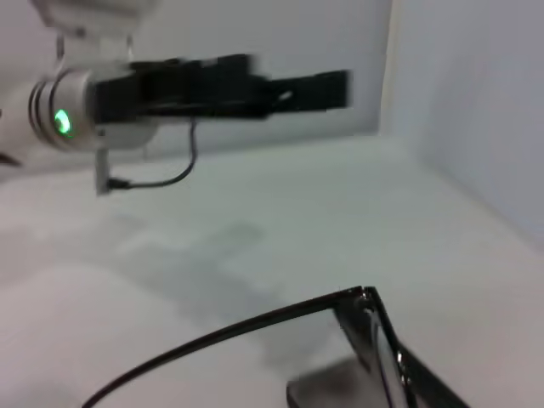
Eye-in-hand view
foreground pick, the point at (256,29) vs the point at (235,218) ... point at (235,218)
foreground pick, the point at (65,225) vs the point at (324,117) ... point at (65,225)
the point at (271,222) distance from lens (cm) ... 57
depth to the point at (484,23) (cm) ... 58
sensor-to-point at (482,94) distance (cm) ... 59
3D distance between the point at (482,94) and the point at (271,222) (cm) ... 28
